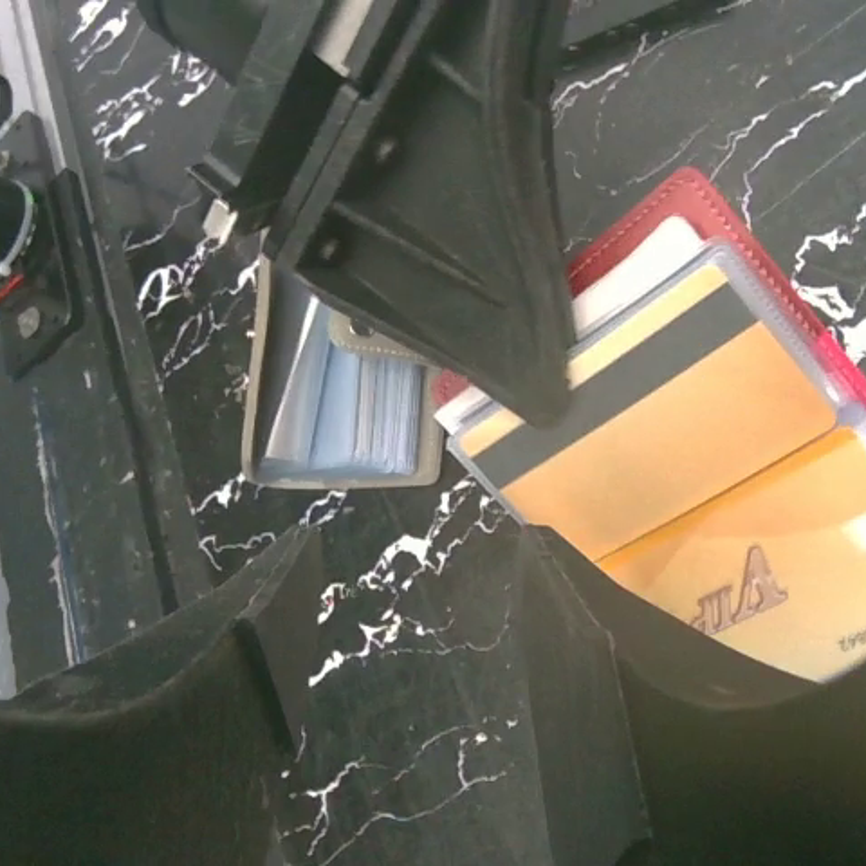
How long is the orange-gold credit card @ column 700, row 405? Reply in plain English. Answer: 8.3cm, roughly.
